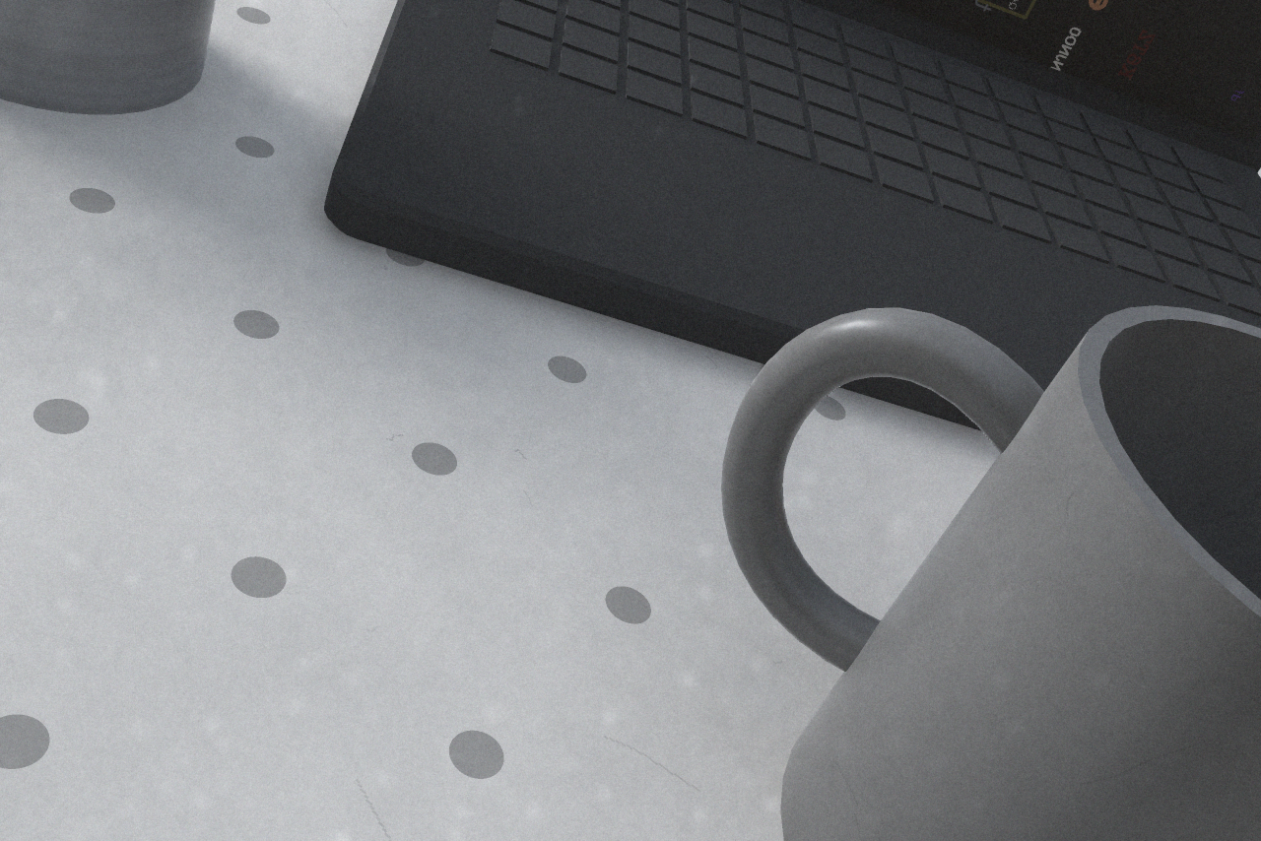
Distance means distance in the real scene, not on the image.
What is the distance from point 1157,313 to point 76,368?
0.573 feet

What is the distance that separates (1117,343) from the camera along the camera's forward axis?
18.3cm

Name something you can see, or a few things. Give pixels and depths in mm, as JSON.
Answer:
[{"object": "laptop", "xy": [823, 162], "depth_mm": 371}]

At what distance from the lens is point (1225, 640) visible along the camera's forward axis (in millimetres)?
143

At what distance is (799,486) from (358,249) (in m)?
0.106

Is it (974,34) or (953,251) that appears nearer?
(953,251)

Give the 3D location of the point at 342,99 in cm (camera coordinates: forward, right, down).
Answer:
(33.0, -7.1, -7.9)

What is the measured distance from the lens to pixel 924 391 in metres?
0.311

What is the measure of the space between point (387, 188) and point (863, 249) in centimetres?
12.5

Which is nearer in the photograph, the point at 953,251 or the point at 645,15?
the point at 953,251

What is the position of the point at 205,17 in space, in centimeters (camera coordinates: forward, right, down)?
(29.9, -9.5, -9.0)

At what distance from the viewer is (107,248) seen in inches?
10.15

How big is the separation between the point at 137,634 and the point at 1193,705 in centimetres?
14.2

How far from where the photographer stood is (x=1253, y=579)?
0.213m

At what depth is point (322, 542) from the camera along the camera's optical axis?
222 millimetres

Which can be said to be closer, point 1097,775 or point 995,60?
point 1097,775

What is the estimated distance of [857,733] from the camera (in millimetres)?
195

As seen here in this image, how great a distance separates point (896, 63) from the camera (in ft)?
1.484
